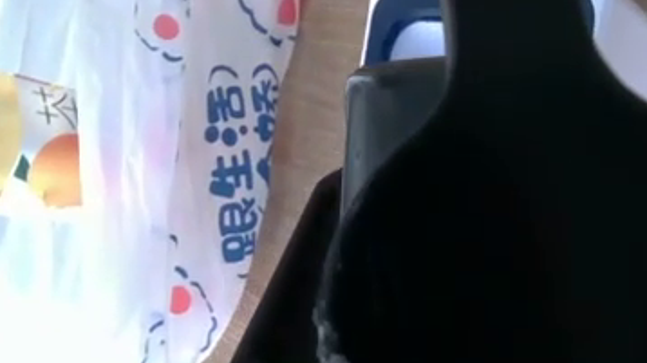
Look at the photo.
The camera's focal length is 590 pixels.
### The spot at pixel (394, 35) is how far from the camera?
223 mm

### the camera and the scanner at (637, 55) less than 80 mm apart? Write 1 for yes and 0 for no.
0

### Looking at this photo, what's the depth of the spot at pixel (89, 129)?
272 mm

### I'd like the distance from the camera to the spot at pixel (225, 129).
319 mm

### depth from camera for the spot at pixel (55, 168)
309 mm

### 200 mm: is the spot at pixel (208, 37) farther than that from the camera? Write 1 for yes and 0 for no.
1

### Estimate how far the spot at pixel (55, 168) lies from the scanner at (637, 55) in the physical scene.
266 mm

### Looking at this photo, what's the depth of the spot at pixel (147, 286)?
292 mm

